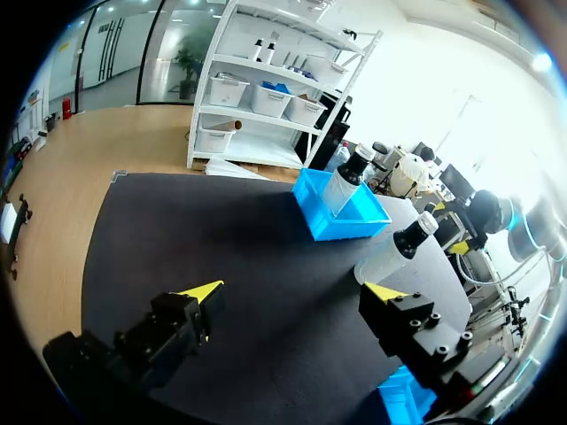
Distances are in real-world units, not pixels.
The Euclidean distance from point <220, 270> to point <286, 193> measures 261 mm.
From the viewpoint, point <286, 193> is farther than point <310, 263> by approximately 115 mm.
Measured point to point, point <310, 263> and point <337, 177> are 184 mm apart.
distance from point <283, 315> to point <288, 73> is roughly 1447 mm
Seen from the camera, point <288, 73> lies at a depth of 1069 mm.
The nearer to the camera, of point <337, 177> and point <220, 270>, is point <220, 270>.
